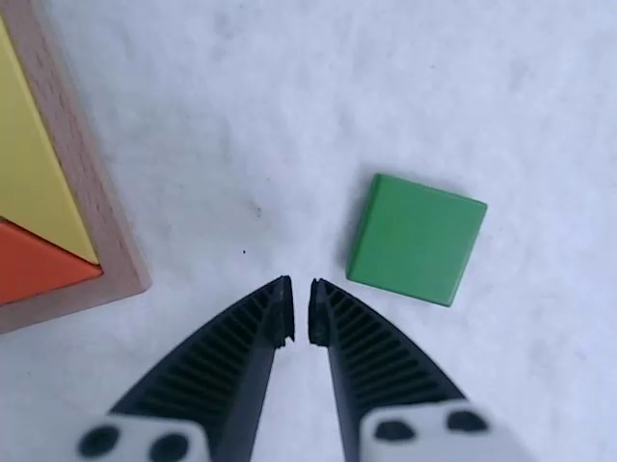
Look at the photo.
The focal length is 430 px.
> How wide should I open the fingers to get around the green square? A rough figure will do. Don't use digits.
four centimetres
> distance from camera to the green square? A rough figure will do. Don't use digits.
fourteen centimetres
